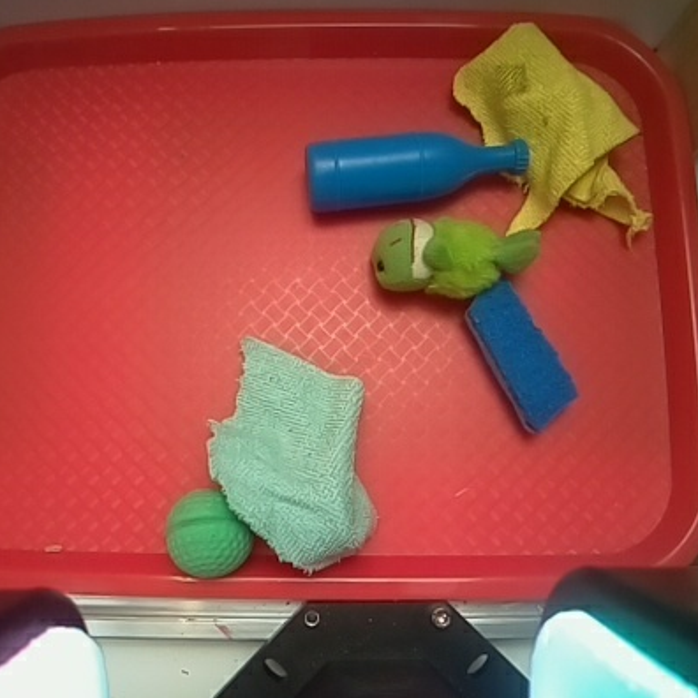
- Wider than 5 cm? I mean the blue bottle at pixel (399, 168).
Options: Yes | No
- No
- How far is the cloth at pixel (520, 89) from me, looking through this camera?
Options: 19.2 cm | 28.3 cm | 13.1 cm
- 28.3 cm
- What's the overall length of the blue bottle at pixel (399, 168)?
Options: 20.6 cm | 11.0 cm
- 11.0 cm
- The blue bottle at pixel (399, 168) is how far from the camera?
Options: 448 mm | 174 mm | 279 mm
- 279 mm
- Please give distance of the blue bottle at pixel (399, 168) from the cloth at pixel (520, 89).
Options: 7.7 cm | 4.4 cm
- 7.7 cm
